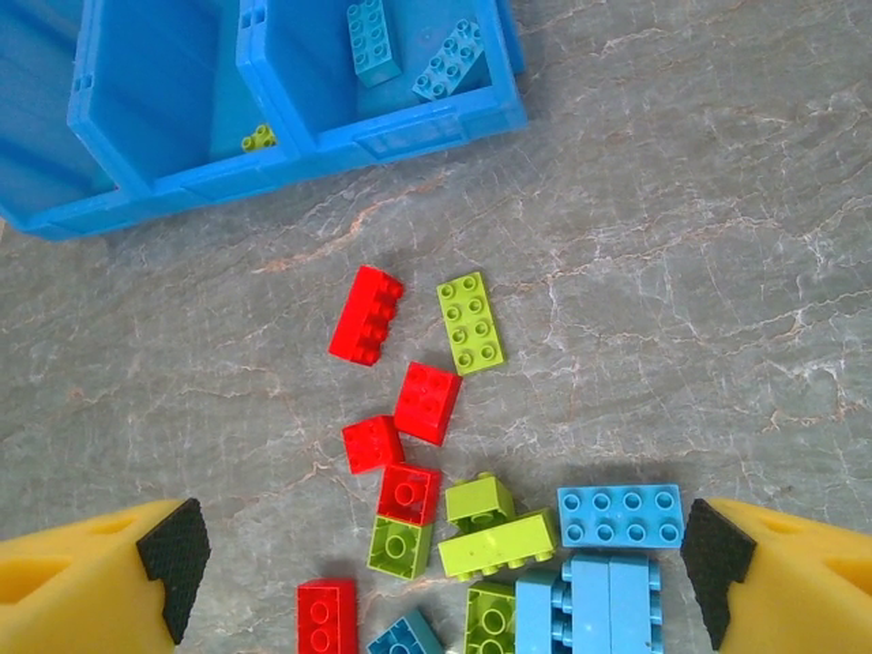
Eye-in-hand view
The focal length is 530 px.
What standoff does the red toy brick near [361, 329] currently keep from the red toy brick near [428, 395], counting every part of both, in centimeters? 2.9
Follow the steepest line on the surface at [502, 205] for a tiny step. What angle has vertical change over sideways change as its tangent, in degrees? 0
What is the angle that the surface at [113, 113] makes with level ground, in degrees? 89
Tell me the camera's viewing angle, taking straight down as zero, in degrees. 25
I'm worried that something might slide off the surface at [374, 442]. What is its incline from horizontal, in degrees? 2
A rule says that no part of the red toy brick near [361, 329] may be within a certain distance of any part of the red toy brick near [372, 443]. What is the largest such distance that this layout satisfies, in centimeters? 3.5
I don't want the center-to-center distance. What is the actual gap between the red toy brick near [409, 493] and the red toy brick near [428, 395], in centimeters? 1.6
